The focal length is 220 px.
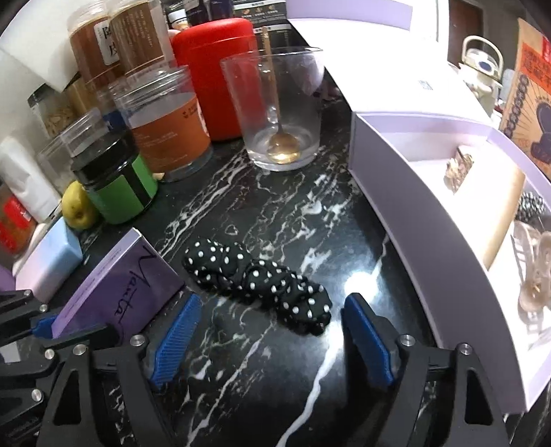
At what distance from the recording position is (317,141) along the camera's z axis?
0.658ft

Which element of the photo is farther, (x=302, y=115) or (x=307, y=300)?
(x=302, y=115)

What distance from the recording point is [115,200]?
167 millimetres

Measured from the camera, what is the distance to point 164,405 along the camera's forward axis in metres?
0.087

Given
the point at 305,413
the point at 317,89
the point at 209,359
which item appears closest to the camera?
the point at 305,413

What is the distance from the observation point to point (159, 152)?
0.194m

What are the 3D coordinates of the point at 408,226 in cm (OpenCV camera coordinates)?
(8.4, 0.1, 12.3)

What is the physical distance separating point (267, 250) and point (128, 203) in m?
0.140

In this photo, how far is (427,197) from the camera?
10.0cm

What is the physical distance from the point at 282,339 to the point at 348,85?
207 mm

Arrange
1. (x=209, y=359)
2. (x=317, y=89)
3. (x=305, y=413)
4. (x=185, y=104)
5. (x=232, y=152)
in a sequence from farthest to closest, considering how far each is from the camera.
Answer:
(x=232, y=152) > (x=185, y=104) > (x=317, y=89) > (x=209, y=359) > (x=305, y=413)

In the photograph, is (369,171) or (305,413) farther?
(369,171)

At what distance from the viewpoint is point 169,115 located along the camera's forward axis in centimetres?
17.3

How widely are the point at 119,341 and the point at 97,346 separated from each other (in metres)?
0.019

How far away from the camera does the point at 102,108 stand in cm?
17.4

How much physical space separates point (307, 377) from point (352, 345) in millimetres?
31

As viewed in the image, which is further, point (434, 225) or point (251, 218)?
point (251, 218)

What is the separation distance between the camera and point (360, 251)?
145mm

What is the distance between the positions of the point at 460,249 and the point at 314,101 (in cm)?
15.0

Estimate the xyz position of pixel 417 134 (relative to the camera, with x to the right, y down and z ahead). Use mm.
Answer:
(139, -88, 175)

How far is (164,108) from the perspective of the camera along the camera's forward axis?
0.167 meters

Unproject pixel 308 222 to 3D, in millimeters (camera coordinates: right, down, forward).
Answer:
(24, 0, 166)

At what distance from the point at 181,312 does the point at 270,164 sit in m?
0.152
